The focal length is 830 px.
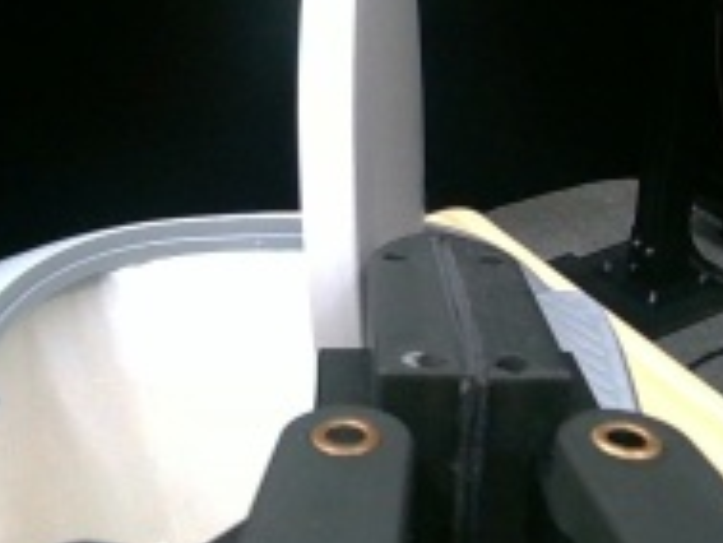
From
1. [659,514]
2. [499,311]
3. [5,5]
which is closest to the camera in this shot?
[659,514]

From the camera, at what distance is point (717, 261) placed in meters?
1.73

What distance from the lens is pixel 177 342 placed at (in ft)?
0.97

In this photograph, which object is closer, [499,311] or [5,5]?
[499,311]

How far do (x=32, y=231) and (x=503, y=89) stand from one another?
2.938 feet

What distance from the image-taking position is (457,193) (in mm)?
1674

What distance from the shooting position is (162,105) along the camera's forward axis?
1.31 metres

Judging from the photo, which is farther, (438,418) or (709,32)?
(709,32)

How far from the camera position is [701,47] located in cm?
150.1

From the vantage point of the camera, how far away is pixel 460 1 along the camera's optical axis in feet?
4.82

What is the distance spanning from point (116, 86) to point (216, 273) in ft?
3.47

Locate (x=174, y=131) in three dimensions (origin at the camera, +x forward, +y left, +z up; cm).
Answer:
(133.6, 30.4, 22.7)

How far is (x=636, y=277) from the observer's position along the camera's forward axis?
1710mm

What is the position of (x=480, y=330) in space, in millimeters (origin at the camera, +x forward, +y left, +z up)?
(89, -13, -6)

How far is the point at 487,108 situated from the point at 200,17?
605 mm

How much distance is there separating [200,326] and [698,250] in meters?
1.65

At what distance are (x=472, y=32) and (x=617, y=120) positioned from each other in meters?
0.46

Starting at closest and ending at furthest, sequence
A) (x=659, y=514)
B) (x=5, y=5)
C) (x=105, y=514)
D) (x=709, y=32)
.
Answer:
(x=659, y=514)
(x=105, y=514)
(x=5, y=5)
(x=709, y=32)

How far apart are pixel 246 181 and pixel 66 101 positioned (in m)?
0.33

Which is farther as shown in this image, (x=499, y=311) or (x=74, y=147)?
(x=74, y=147)

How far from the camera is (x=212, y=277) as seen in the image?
294 millimetres

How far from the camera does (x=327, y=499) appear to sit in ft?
0.21

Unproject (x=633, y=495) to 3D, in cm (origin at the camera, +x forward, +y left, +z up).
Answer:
(6.6, -2.1, -1.7)
